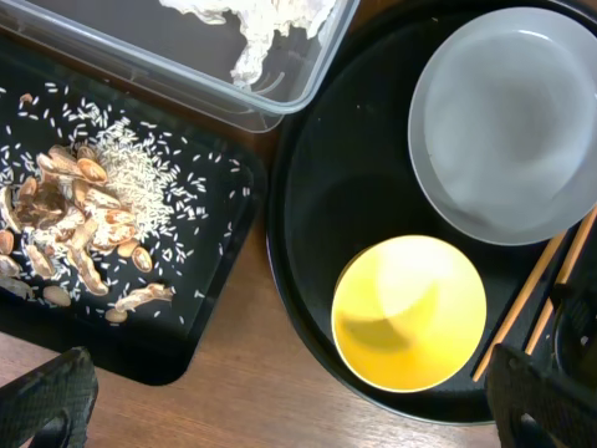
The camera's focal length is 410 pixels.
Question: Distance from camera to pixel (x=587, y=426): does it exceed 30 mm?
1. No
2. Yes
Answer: 2

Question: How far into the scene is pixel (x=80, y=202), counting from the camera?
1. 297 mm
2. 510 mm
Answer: 1

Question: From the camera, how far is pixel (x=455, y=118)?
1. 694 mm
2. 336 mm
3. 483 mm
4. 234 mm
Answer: 2

